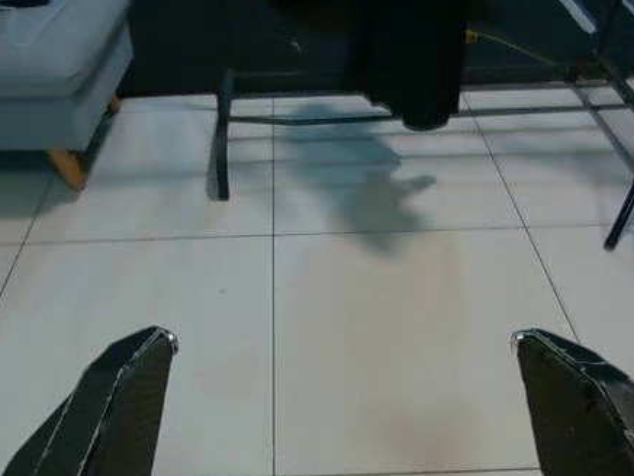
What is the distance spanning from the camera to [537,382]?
102 millimetres

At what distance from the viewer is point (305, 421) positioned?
38.28 inches

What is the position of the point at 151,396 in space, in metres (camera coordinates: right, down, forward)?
(-0.028, 0.026, 0.097)

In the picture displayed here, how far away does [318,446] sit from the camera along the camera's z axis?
0.94 m

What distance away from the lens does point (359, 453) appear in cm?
93.0

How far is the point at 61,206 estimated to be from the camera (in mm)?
1390

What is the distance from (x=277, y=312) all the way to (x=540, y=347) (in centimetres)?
105.2

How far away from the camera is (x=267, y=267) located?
123.2 cm

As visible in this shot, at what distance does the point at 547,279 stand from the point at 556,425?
3.864 feet

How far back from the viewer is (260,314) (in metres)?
1.14

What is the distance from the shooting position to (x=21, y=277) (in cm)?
122.1

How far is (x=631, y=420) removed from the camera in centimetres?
7.9

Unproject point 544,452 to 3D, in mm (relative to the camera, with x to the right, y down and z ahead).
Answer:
(39, 36, 99)

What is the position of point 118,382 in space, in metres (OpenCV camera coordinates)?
(-0.029, 0.021, 0.083)
